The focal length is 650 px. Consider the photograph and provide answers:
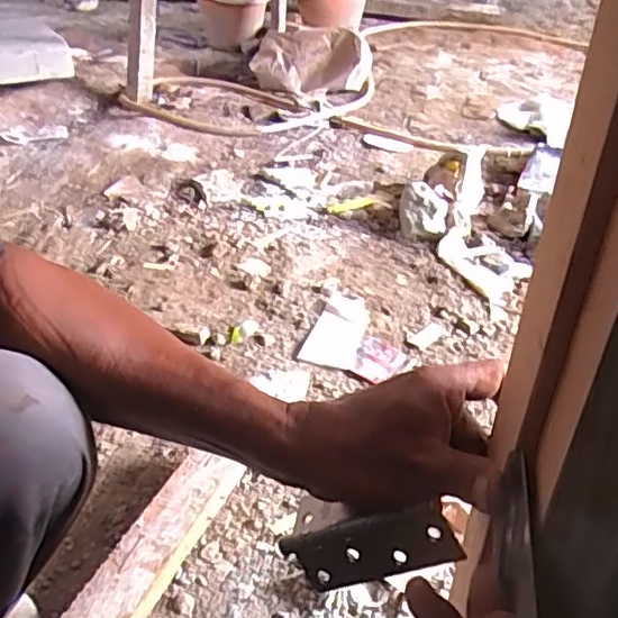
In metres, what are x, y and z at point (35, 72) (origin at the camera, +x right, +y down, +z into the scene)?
(-0.659, -0.569, 1.553)

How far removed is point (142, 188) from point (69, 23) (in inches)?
49.50

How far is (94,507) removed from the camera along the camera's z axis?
746 millimetres

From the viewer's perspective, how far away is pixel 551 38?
2.599 metres

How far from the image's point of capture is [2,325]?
37.2 cm

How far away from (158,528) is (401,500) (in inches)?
16.03

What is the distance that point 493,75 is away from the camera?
91.13 inches

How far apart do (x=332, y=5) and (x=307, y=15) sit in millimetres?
95

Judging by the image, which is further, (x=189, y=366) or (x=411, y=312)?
(x=411, y=312)

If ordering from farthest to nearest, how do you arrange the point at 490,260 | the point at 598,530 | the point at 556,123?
1. the point at 556,123
2. the point at 490,260
3. the point at 598,530

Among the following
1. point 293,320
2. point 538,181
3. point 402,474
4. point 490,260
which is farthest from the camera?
point 538,181

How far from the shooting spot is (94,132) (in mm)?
1560

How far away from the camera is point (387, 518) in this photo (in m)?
0.353

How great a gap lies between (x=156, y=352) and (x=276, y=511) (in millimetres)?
439

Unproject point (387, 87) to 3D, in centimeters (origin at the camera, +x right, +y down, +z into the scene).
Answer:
(25.8, -73.4, 213.4)

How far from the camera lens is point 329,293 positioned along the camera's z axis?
115.2 cm

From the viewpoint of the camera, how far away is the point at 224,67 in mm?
2125

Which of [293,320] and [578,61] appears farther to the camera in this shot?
[578,61]

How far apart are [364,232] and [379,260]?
0.104 meters

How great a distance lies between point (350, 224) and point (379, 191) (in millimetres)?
157

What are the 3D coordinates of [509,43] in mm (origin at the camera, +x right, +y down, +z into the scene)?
(792, -1050, 2549)

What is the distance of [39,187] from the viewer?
4.490 ft
